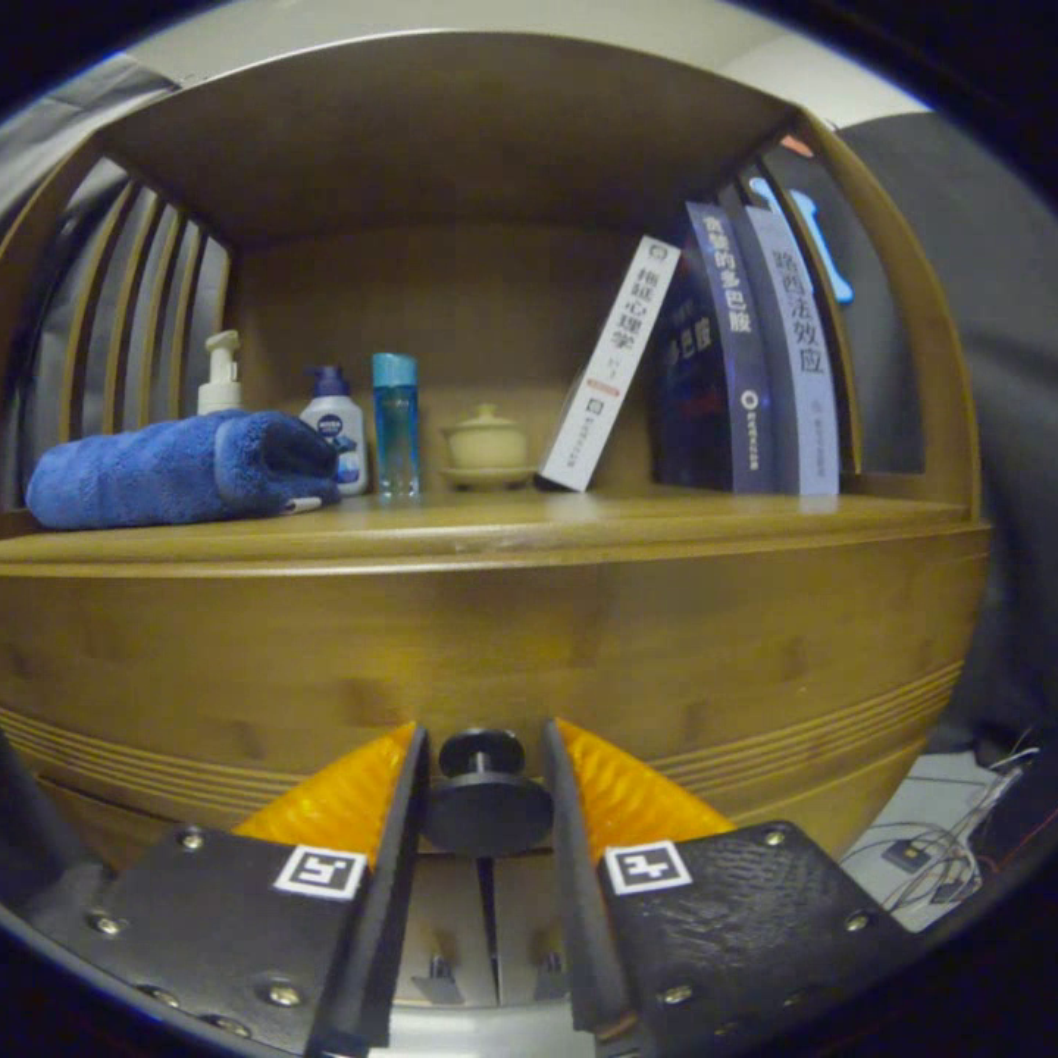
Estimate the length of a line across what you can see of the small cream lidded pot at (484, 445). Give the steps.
Real size ≈ 6.8 cm
Edges: (447, 449), (530, 446)
Size in the image = √((530 − 447)² + (449 − 446)²) = 83 px
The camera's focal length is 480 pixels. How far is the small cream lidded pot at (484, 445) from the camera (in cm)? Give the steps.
Depth = focal length × real size ÷ size in the image = 480 × 6.8 ÷ 83 = 39.3 cm
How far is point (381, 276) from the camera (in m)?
0.436
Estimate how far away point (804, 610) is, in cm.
15.1
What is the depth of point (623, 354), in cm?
31.2
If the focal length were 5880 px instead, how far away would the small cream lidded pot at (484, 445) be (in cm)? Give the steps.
Depth = focal length × real size ÷ size in the image = 5880 × 6.8 ÷ 83 = 481.7 cm
